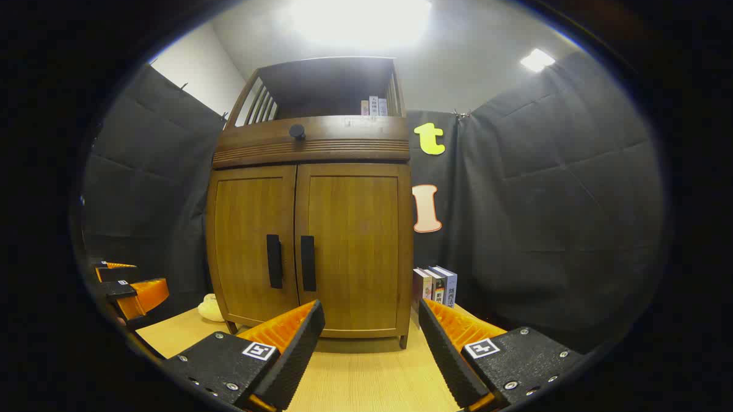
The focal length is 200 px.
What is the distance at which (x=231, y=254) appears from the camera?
41.2 centimetres

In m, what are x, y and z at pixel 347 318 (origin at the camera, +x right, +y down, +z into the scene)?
(-0.052, 0.329, 0.426)

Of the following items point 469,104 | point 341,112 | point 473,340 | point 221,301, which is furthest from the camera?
point 469,104

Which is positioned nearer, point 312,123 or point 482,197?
point 312,123

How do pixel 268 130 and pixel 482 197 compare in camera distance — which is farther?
pixel 482 197

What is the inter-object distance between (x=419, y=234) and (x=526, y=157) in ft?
2.563

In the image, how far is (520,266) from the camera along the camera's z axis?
59.5 cm

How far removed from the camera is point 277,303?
0.405 meters

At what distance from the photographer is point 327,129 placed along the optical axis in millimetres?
469

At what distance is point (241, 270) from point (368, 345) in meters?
0.455

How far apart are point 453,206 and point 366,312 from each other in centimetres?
93.8

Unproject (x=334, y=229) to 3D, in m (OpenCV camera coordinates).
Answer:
(-0.073, 0.060, 0.438)

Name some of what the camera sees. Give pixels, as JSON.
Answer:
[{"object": "bench", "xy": [357, 381]}]

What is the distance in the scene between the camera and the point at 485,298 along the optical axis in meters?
0.719

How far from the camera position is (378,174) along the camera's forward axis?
0.459 m

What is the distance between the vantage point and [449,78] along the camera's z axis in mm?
1255

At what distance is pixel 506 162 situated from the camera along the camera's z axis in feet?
2.495

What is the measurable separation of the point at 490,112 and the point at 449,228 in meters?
0.867
